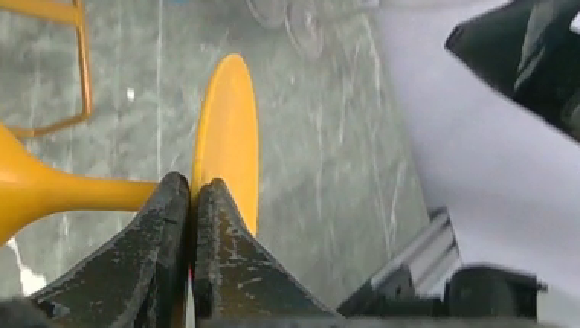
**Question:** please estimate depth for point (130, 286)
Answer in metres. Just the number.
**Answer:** 0.083

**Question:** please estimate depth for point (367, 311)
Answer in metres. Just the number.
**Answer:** 0.650

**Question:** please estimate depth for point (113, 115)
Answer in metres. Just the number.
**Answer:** 0.412

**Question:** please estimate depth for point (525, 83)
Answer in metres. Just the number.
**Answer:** 0.357

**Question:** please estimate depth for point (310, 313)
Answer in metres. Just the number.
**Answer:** 0.077

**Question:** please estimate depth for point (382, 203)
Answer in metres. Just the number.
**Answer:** 0.744

